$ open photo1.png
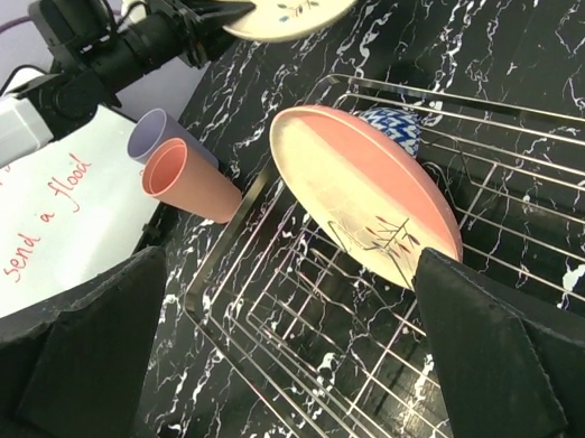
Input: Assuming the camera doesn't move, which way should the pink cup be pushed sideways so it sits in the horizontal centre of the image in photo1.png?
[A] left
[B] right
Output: [B] right
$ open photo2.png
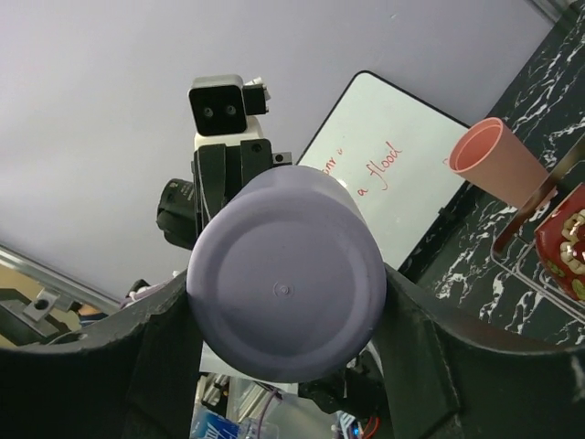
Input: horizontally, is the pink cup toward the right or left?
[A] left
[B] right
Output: [B] right
